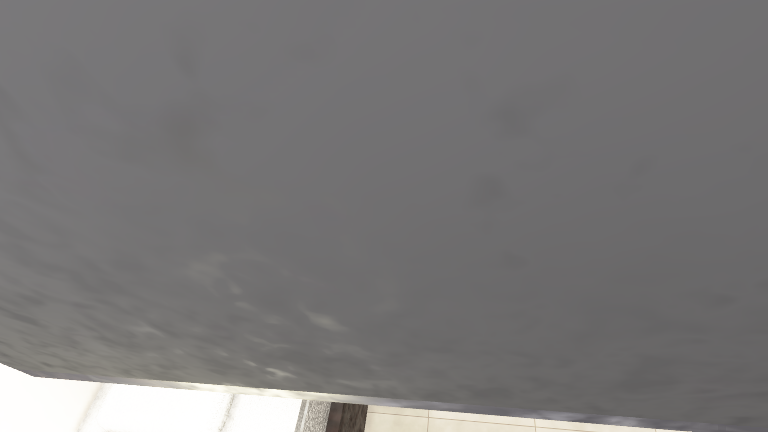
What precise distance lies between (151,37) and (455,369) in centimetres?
29.8

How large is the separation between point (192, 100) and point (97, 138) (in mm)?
57

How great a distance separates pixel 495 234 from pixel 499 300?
0.06 meters

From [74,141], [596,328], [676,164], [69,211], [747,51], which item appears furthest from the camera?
[596,328]

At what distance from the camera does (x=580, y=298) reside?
0.722 feet

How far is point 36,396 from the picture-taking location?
52.88 inches

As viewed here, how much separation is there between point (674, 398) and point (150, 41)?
40.1cm

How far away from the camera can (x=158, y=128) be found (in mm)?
164

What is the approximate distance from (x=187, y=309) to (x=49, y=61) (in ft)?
0.67

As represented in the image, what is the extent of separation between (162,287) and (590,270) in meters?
0.27

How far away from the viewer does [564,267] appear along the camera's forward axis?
200 mm

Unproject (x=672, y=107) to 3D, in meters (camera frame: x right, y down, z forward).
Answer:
(0.090, -0.034, 0.127)

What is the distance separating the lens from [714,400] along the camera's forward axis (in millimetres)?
304

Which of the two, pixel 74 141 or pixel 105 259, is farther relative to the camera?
pixel 105 259

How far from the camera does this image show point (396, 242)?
0.20m

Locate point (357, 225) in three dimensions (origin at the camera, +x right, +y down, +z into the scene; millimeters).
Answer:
(-13, 5, 196)

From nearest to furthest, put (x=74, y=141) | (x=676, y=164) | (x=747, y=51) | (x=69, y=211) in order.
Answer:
(x=747, y=51)
(x=676, y=164)
(x=74, y=141)
(x=69, y=211)

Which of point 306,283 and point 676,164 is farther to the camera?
point 306,283

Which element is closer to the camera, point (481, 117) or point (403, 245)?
point (481, 117)

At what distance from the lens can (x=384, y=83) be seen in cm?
13.4

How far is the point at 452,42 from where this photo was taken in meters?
0.12

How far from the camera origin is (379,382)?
37.9 cm

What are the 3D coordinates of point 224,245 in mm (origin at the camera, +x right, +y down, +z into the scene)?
(-89, 17, 227)
